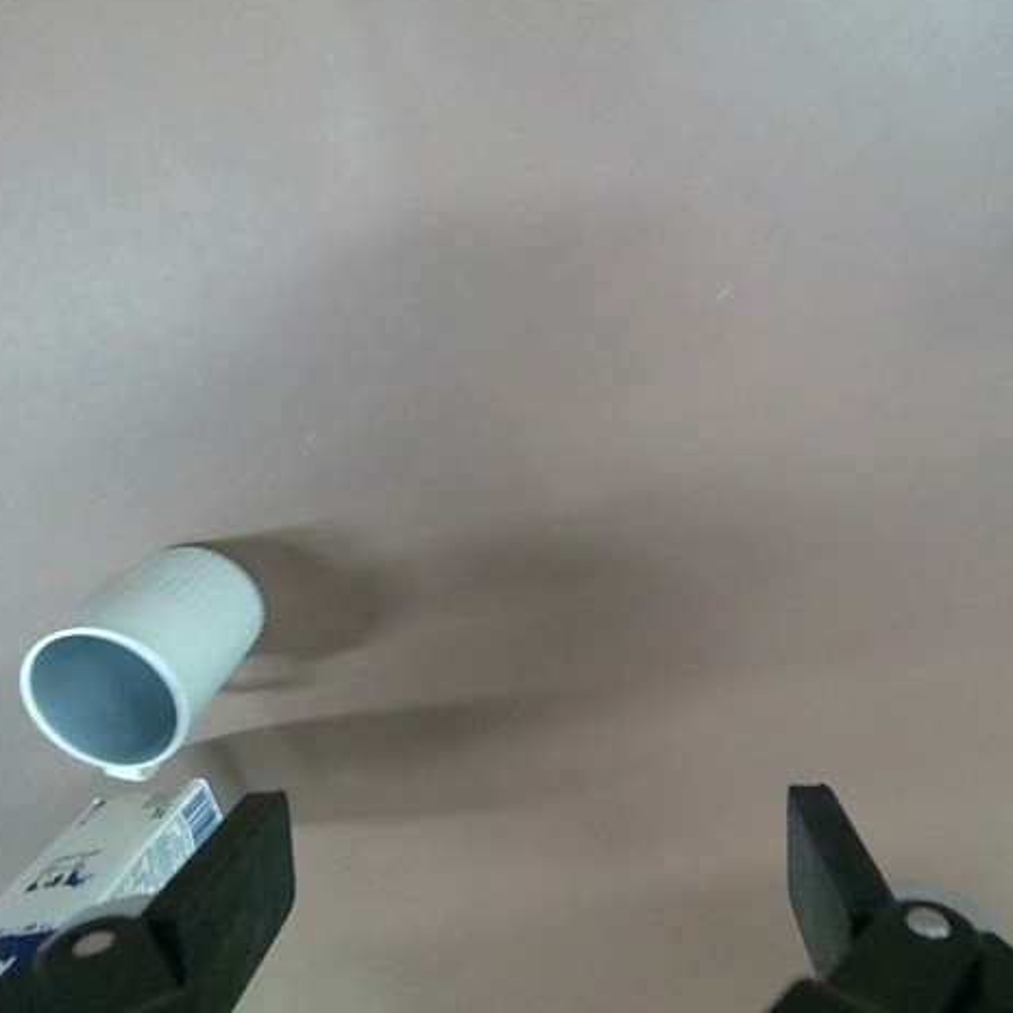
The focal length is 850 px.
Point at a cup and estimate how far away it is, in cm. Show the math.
Position in the image: (118, 685)
Opposite edges: (93, 601), (201, 709)
Apparent span = √((201 − 93)² + (709 − 601)²) = 153 px
Actual span ≈ 7.5 cm
Depth = focal length × actual span / apparent span = 850 × 7.5 / 153 = 41.7 cm
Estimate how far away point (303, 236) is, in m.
0.41
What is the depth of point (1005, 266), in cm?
38.8
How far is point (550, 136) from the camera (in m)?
0.38
